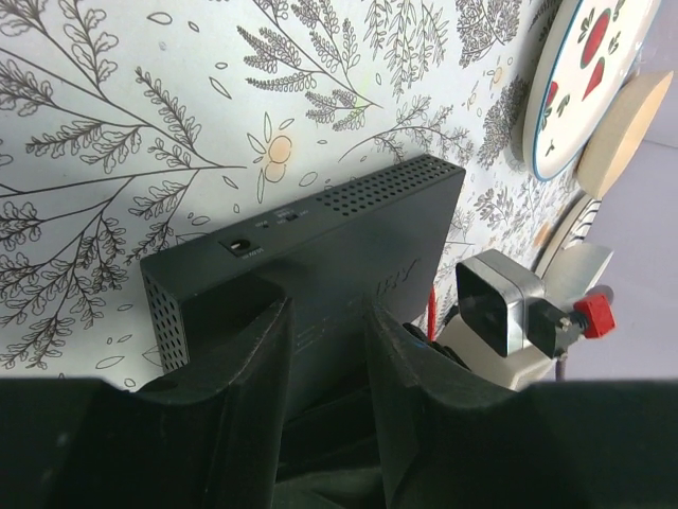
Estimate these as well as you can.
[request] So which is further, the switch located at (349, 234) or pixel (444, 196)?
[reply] pixel (444, 196)
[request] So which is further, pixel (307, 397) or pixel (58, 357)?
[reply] pixel (307, 397)
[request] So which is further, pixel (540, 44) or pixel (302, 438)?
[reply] pixel (540, 44)
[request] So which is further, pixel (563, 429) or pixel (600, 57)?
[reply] pixel (600, 57)
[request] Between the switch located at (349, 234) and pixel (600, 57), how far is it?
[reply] 32.8 cm
